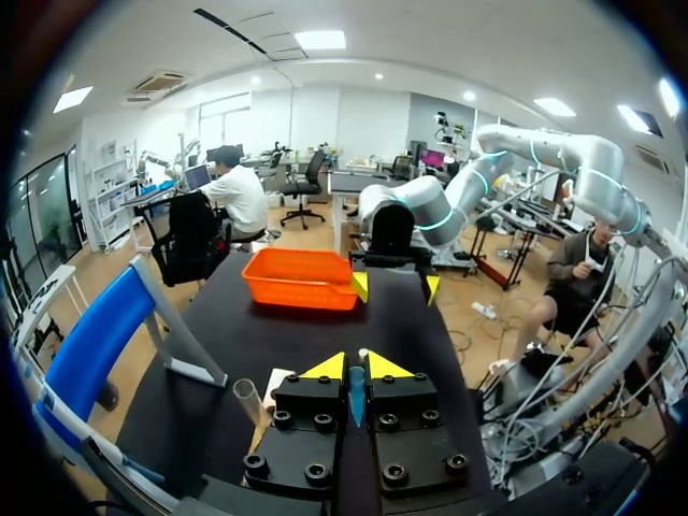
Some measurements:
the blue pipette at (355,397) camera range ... 94 mm
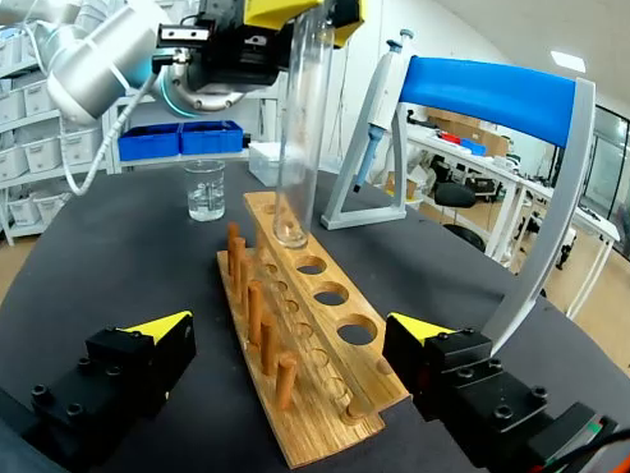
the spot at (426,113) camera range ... 2975 mm
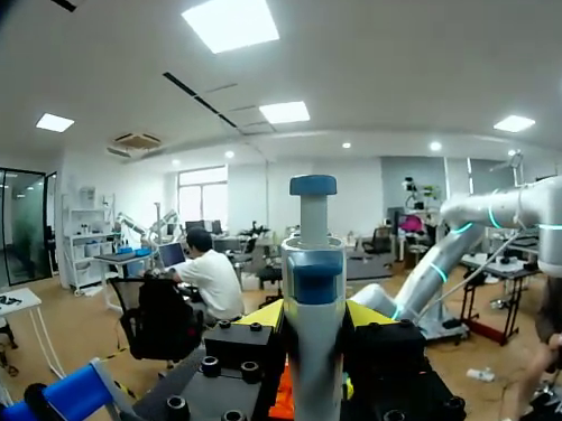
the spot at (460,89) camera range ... 1889 mm
